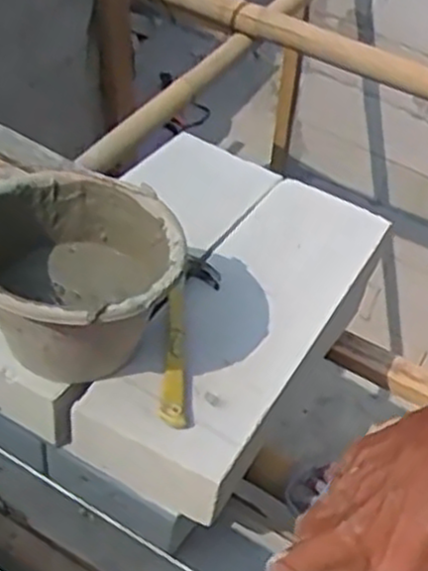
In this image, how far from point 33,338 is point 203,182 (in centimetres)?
43.9

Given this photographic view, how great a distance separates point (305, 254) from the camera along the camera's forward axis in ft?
3.63

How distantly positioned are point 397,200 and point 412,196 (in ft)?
0.20

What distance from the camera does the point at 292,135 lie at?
2.46 m

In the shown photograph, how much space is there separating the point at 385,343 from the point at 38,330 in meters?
2.23

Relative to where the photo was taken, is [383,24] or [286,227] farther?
[383,24]

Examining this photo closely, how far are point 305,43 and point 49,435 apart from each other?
1.20m

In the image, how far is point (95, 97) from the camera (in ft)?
8.54

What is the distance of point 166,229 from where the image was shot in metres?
0.87

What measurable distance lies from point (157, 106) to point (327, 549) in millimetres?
1320

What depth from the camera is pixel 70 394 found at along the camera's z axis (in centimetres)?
86.6

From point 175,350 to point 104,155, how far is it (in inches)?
28.35

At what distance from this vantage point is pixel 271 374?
3.039 feet

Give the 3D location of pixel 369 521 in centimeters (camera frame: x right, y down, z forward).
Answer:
(7.6, 11.5, 35.3)

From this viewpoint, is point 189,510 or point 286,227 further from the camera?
point 286,227

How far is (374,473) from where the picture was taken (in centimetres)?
36.8

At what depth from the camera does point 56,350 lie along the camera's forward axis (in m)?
0.83

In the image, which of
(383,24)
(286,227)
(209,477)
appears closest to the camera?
(209,477)

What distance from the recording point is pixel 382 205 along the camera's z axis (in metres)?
2.49

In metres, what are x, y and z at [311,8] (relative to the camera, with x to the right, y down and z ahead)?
(0.259, -0.722, 2.073)

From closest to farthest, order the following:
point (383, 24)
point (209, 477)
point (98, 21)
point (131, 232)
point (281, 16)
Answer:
point (209, 477)
point (131, 232)
point (281, 16)
point (383, 24)
point (98, 21)

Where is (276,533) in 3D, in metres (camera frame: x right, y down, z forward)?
(0.083, 0.329, 0.964)

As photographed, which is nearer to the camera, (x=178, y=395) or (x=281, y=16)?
(x=178, y=395)
